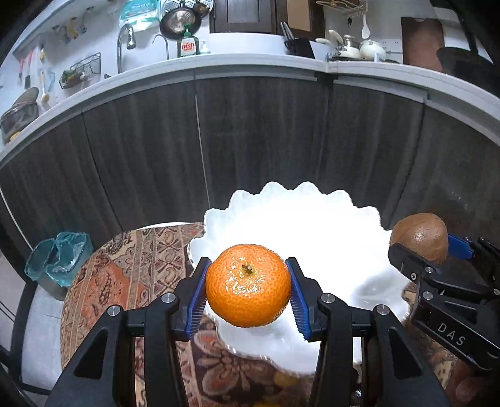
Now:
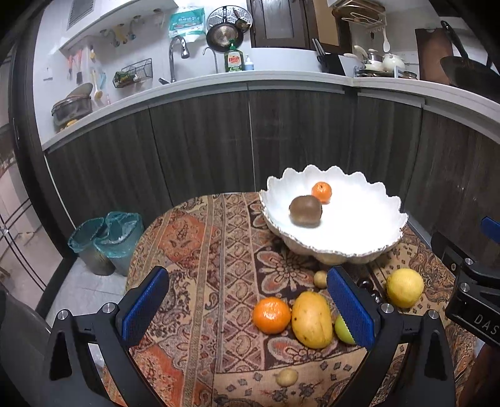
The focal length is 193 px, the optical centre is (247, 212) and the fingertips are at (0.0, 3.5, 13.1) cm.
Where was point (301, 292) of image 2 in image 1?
[256, 395]
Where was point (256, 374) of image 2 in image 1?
out of view
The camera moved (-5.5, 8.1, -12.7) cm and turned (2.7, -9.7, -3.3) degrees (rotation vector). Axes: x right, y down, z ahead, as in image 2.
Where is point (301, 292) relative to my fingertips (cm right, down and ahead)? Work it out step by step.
Same point in image 1: (256, 395)
Lens distortion: too large to triangulate
Depth by eye ≈ 24.9 cm
Right of the camera ≈ 7.5 cm
Down from the camera ≈ 11.2 cm
From the fingertips = (right, down, depth) - fingertips = (7.5, 11.2, 24.9) - (0.0, 3.5, 13.1) = (7.5, 7.7, 11.8) cm
Between the fingers? no
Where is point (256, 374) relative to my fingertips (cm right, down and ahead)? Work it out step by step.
Same point in image 1: out of view, so can't triangulate
Depth by eye ≈ 15.7 cm
Right of the camera ≈ 0.9 cm
Down from the camera ≈ 17.9 cm
From the fingertips = (right, down, depth) - fingertips = (0.9, 17.9, 15.7) - (0.0, 3.5, 13.1) = (0.9, 14.4, 2.6) cm
Between the fingers? no
